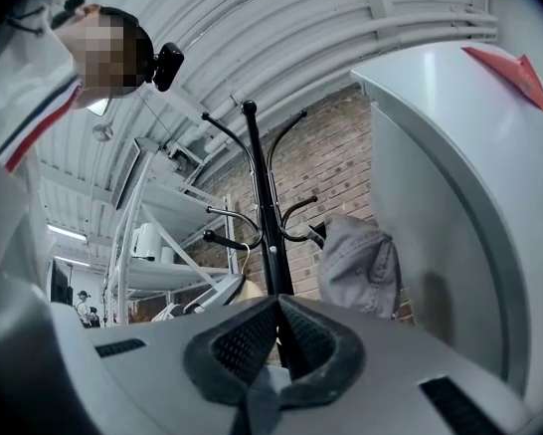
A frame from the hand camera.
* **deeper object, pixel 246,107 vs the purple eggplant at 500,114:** Not found.
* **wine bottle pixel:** No wine bottle visible.
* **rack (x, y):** 268,231
